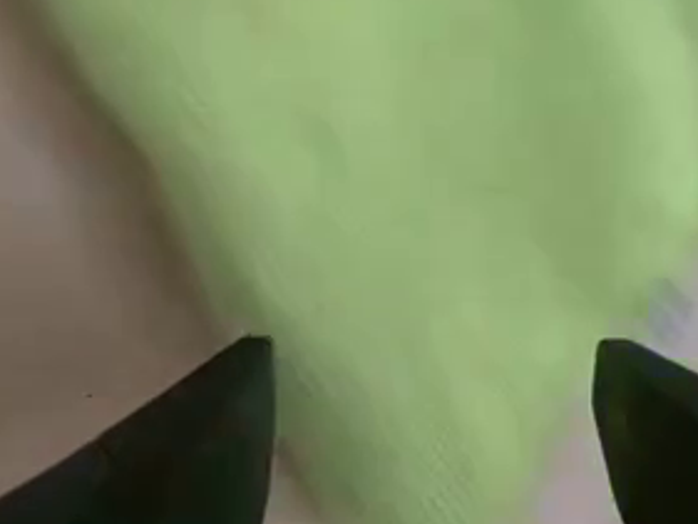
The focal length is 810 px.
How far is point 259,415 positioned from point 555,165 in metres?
0.10

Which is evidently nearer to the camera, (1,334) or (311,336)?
(1,334)

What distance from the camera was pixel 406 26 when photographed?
0.15m

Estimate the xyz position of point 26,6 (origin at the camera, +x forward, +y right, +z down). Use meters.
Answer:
(0.115, -0.046, -0.036)

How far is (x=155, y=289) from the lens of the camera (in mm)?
129

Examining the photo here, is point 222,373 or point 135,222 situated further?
point 135,222

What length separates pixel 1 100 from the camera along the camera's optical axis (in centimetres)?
11.3

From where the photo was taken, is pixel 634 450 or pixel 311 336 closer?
pixel 634 450

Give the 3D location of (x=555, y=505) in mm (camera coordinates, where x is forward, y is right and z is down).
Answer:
(195, 50, 59)

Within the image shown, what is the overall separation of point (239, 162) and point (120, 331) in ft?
0.11

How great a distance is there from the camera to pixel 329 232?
0.14 m

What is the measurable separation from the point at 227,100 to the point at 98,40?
0.02 metres

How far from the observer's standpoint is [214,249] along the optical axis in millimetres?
129

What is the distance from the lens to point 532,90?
0.561 feet

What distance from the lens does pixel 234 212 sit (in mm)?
128

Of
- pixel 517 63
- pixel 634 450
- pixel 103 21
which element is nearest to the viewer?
pixel 634 450

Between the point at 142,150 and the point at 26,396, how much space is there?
40mm

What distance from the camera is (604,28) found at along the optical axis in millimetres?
182

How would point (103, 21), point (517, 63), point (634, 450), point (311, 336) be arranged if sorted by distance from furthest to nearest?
point (517, 63) → point (311, 336) → point (103, 21) → point (634, 450)

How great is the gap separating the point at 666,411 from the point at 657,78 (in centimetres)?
13.3

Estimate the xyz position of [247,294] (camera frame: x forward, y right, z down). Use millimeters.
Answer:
(132, -16, 5)

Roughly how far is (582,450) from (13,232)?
0.474 ft

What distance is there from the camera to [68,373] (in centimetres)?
12.1
